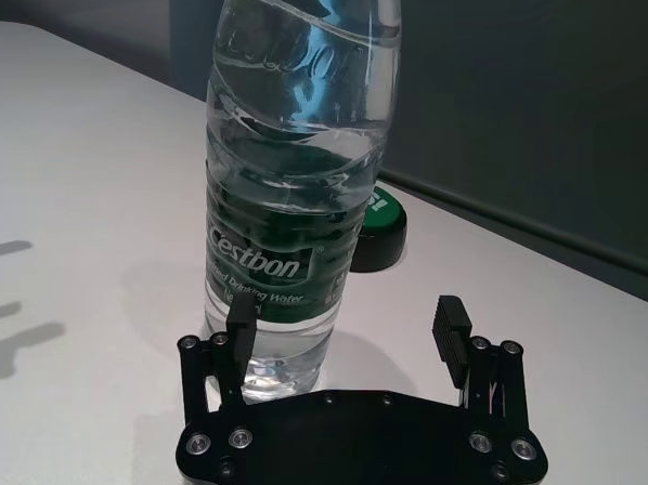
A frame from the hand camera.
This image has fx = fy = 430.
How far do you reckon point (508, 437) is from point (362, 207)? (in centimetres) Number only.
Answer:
8.1
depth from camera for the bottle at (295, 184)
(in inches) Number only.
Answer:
5.1
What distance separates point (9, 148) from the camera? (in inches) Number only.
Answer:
13.5
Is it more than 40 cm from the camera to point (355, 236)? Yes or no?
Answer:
no
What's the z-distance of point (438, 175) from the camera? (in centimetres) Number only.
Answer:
69.3
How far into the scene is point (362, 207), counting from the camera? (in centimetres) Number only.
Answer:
14.8
